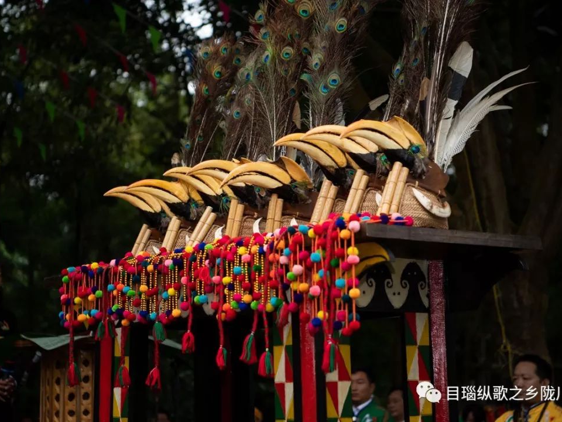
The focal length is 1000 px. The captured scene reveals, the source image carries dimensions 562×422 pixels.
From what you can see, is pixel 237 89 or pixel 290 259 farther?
pixel 237 89

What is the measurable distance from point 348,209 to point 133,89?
13082mm

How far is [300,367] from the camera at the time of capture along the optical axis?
5231 mm

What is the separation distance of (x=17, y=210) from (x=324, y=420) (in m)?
12.1

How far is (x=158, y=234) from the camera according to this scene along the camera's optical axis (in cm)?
711

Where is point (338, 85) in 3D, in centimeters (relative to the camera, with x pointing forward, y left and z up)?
(601, -35, 75)

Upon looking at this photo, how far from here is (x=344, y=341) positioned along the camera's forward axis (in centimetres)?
534

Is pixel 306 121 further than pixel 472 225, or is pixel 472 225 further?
pixel 472 225

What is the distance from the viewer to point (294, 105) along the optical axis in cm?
642

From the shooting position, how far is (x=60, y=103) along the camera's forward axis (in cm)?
1338

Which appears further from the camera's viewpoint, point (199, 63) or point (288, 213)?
point (199, 63)

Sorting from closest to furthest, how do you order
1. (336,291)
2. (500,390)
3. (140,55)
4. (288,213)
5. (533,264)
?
1. (336,291)
2. (288,213)
3. (500,390)
4. (533,264)
5. (140,55)

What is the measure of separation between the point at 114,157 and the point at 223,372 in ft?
29.1

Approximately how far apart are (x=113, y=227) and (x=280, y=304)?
37.5 feet

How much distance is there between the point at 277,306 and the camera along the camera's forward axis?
17.1ft

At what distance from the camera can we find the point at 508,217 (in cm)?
921

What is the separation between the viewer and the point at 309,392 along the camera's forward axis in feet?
16.8

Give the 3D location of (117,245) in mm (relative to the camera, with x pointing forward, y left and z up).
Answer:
(15879, 2588, -544)

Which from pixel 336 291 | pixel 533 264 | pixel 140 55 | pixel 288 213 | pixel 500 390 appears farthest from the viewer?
pixel 140 55

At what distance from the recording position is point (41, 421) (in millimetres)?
7574

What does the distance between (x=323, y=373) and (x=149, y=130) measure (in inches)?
514

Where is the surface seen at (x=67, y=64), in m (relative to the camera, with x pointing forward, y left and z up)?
(13.79, 2.94, 2.01)

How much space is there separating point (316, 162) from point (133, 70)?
625 centimetres
